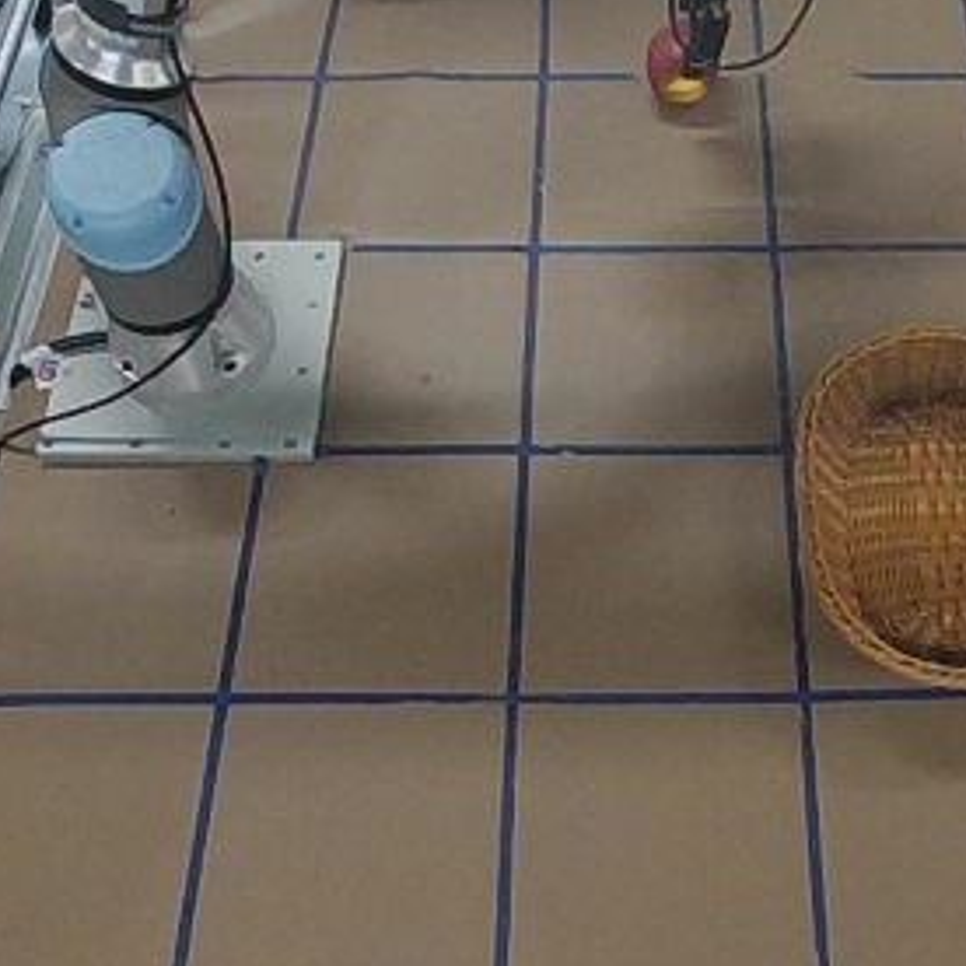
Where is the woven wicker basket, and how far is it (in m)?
(953, 509), 1.127 m
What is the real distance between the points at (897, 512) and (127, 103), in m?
0.731
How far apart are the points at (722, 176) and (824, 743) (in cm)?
62.0
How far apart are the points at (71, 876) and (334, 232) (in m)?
0.655
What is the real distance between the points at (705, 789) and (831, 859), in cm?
11.1
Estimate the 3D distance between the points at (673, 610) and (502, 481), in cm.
19.9
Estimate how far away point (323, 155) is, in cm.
135.8
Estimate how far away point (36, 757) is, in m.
1.036
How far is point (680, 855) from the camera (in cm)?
99.8
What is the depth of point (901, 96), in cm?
139.9
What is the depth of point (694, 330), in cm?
124.5
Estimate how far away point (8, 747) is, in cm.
103.9
